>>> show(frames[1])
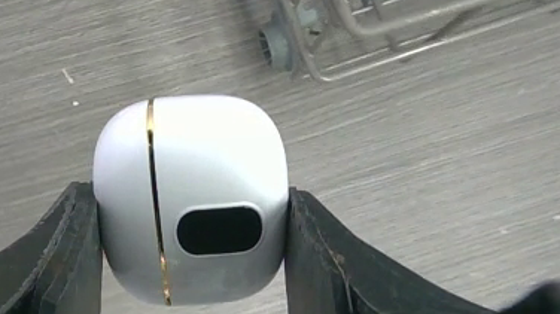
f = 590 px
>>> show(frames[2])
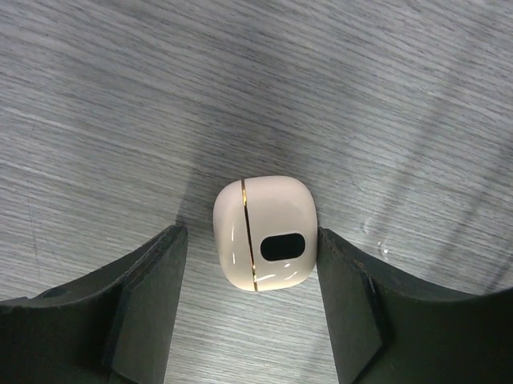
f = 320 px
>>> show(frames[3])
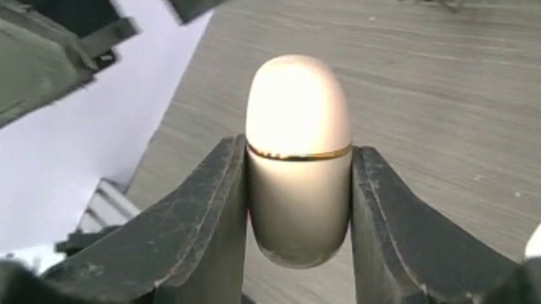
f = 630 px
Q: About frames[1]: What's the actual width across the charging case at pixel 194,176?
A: about 4.2cm
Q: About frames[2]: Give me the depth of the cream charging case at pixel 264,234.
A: about 12.7cm
